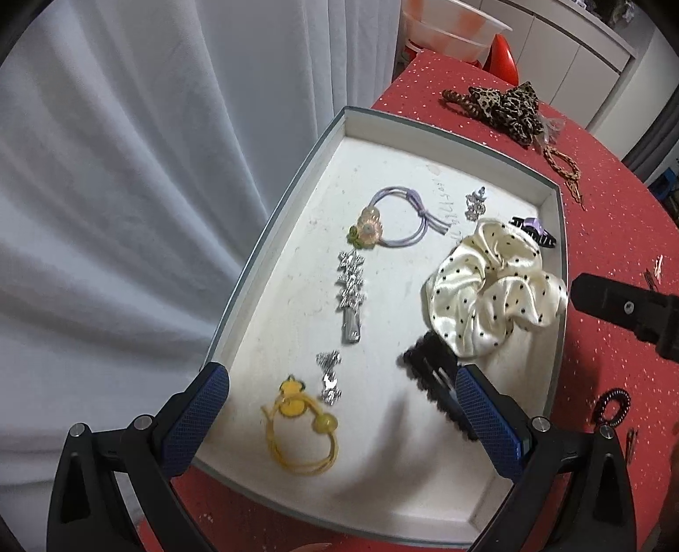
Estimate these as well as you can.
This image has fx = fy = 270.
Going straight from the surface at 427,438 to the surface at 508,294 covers 99 mm.
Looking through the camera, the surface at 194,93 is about 223 mm away.
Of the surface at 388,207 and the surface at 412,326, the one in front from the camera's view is the surface at 412,326.
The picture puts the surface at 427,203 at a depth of 200 mm.
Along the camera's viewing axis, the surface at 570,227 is 200 mm out.
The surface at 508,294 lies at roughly 129 mm from the camera.
